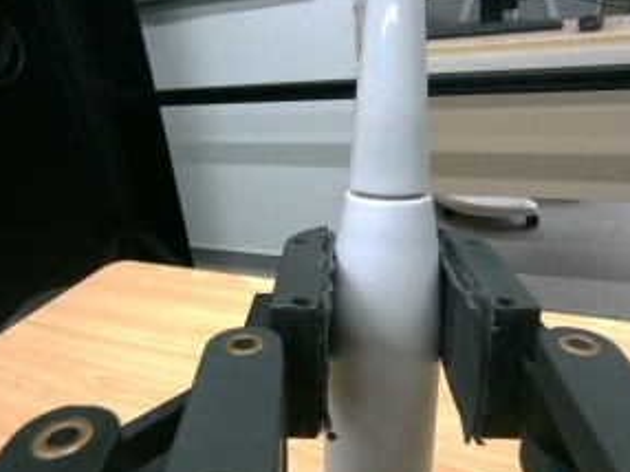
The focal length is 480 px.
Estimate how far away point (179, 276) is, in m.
0.56
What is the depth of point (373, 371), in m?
0.09
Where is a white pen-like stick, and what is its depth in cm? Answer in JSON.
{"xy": [384, 342], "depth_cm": 9.2}
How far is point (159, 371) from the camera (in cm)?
41.0
